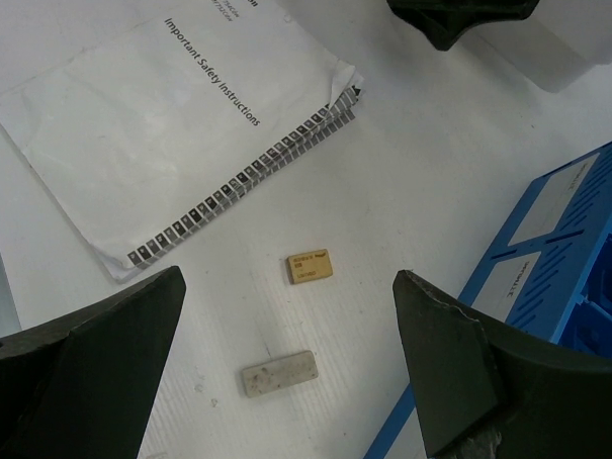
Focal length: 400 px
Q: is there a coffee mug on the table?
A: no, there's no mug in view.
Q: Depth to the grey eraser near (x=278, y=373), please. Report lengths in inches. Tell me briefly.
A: Maybe 11.4 inches.
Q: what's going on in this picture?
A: a gripper's dark fingers are over a white table with two small blocks, a spiral-bound booklet and a blue container with white labels.
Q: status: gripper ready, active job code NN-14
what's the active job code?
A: NN-14
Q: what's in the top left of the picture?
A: a white spiral-bound safety booklet
